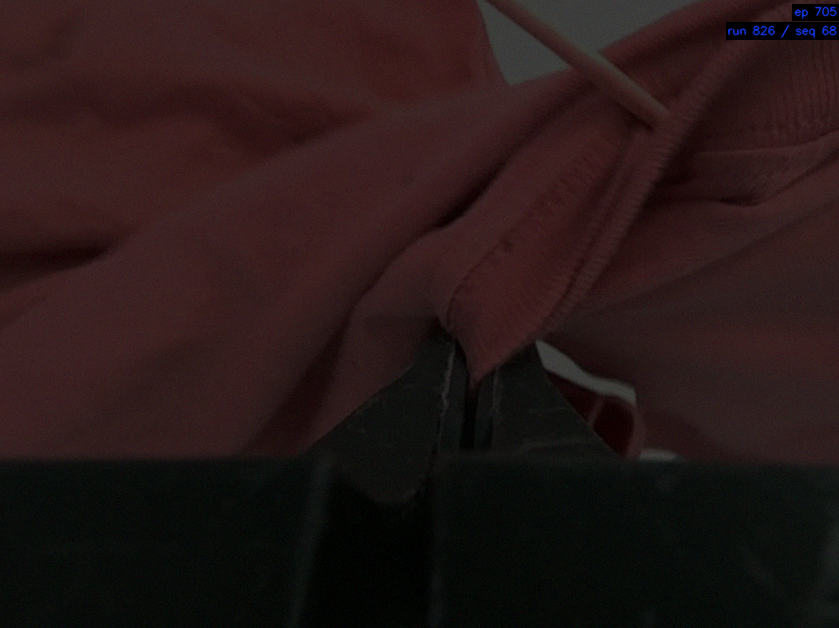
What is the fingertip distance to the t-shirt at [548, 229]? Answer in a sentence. From the end effector fingertips to the t-shirt at [548, 229] it is 35 millimetres.
